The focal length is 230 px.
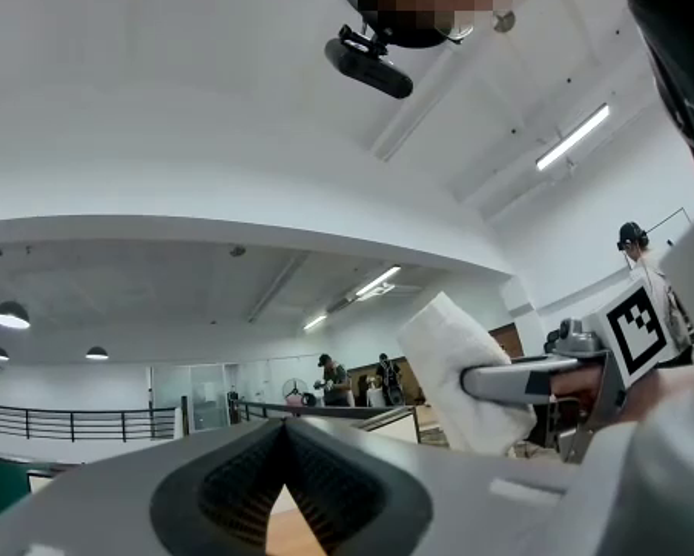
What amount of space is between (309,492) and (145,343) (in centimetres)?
572.2

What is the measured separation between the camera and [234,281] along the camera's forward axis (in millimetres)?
3688

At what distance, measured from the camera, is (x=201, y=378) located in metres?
4.558

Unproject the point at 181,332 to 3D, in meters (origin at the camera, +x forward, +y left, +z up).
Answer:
(4.210, 3.648, -1.173)

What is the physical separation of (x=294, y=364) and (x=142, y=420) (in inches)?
153.57

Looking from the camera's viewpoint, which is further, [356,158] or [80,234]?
[356,158]

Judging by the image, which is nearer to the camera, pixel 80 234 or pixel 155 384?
pixel 80 234

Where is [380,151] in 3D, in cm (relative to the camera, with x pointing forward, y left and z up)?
(272.1, -43.9, 151.9)

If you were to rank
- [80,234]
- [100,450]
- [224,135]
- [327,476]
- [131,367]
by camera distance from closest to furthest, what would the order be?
1. [327,476]
2. [80,234]
3. [224,135]
4. [100,450]
5. [131,367]

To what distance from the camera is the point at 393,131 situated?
8.433 feet

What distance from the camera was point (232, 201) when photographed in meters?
1.214

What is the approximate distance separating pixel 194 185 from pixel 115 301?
3.780 m

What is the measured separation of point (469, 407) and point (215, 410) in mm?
6141

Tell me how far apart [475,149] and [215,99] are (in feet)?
10.755

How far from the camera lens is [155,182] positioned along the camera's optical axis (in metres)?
0.972

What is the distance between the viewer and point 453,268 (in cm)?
280.0

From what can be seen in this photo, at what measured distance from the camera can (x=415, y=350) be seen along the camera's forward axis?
0.231m

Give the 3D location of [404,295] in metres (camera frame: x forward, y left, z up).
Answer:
(5.381, -1.321, -0.387)

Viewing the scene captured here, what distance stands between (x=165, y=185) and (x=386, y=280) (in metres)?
4.049

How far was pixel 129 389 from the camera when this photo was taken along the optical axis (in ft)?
10.797

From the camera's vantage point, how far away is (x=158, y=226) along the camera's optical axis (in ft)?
3.114

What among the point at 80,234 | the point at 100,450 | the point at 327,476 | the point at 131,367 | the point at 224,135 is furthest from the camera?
the point at 131,367
